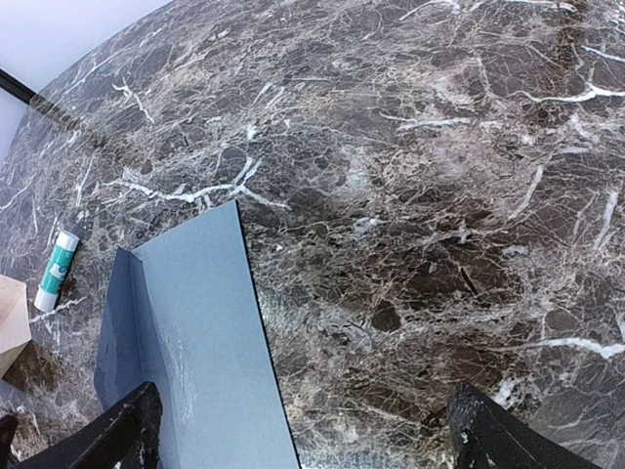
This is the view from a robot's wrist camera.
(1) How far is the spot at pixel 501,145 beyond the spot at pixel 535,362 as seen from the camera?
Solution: Something like 40 millimeters.
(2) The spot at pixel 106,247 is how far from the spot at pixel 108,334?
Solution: They're about 114 millimeters apart.
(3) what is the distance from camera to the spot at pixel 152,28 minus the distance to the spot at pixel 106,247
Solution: 124 millimeters.
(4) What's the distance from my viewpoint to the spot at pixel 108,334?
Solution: I'd estimate 195 millimeters.
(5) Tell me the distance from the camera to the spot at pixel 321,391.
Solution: Looks like 174 millimeters.
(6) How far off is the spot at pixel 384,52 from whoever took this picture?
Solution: Its depth is about 229 millimeters.
